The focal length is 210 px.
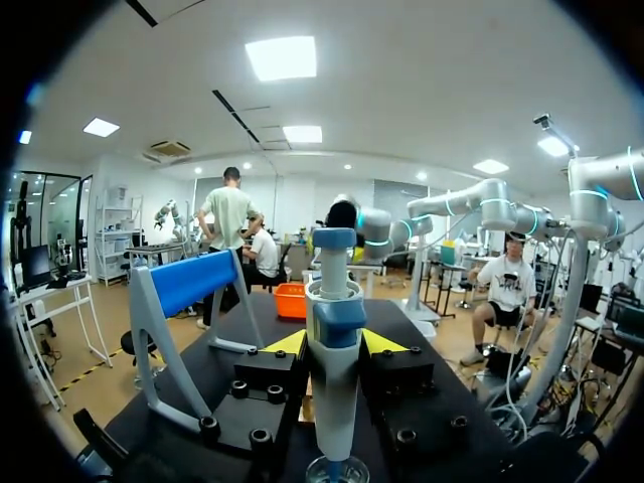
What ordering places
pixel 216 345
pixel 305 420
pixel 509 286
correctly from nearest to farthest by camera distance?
pixel 305 420, pixel 216 345, pixel 509 286

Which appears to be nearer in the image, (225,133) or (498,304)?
(498,304)

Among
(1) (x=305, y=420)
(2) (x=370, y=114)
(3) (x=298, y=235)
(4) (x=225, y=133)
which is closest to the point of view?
(1) (x=305, y=420)

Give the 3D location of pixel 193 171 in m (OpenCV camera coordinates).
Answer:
(-3.566, -2.062, 4.414)

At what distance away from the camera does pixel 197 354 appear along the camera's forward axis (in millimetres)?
420

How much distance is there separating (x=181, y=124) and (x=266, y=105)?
1390 mm

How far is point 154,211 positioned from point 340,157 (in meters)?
4.681

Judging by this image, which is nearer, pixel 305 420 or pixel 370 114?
pixel 305 420

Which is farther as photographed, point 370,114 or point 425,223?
point 370,114

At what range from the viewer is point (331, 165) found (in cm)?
458.4

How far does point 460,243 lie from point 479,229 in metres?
1.101

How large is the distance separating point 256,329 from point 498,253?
5.520 meters

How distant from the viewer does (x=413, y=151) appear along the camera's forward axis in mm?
3515

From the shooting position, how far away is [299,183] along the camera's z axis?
542.9 cm

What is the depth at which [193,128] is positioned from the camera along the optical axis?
2381 mm

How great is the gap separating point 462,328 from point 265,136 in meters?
4.135

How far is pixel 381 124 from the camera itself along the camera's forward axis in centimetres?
262.8

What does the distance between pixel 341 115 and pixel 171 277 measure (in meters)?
2.922

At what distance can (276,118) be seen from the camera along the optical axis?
2524 millimetres

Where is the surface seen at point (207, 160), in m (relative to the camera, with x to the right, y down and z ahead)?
(-2.629, -1.928, 3.693)

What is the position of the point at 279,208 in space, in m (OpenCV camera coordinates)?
(-1.387, -1.124, 5.484)

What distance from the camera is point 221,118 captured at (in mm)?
2285

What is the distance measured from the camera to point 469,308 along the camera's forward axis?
291.0cm
